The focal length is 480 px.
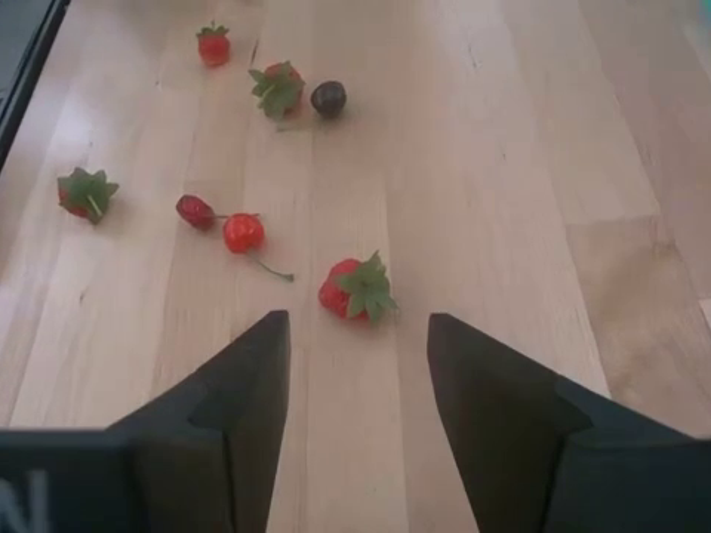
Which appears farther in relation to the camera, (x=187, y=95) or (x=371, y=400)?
(x=187, y=95)

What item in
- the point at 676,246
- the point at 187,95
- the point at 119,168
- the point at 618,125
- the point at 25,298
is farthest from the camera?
the point at 187,95

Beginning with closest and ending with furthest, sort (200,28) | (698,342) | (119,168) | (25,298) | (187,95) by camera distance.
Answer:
1. (698,342)
2. (25,298)
3. (119,168)
4. (187,95)
5. (200,28)

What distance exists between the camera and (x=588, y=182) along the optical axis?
0.27m

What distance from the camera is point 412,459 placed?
0.22 meters

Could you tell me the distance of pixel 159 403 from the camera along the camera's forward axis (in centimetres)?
6.3

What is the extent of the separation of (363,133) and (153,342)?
189mm

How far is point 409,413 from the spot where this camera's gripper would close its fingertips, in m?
0.14

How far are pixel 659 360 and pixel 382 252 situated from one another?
0.460 feet

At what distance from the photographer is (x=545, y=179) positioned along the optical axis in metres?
0.28

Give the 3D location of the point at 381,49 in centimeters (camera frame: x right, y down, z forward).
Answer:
(1.8, -16.0, 35.7)

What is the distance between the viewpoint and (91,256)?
12.52 inches

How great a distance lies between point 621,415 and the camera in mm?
66

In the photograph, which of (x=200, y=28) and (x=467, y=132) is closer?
(x=467, y=132)

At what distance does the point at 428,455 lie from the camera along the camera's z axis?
0.22 metres

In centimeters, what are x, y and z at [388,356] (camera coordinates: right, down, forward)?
(1.6, 4.6, 24.9)

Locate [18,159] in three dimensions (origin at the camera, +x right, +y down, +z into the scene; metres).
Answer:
(-0.289, -0.092, 0.385)

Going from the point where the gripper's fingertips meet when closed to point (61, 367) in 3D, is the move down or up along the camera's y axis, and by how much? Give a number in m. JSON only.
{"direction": "down", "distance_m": 0.044}

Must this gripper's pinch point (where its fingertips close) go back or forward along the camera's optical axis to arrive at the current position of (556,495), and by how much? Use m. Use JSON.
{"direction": "back", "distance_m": 0.047}

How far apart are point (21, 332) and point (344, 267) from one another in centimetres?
22.6

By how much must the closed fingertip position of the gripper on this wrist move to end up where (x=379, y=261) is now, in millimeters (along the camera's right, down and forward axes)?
(12, -21, 145)

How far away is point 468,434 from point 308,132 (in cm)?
27.9

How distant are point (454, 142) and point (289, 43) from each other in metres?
0.17

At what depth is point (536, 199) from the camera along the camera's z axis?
275 mm

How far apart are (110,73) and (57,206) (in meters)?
0.14

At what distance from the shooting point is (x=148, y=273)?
301 millimetres

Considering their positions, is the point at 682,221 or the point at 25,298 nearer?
the point at 682,221
